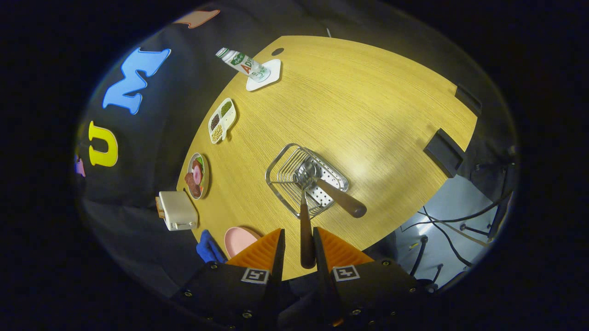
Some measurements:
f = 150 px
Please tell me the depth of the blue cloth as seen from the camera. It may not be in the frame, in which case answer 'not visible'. 407mm
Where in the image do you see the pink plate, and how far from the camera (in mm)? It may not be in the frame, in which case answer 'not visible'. [239, 240], 367mm
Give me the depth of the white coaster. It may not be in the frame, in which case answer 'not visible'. 382mm
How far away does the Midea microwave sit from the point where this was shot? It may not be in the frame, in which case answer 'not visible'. not visible
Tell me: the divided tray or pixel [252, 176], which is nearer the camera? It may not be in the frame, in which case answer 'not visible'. pixel [252, 176]
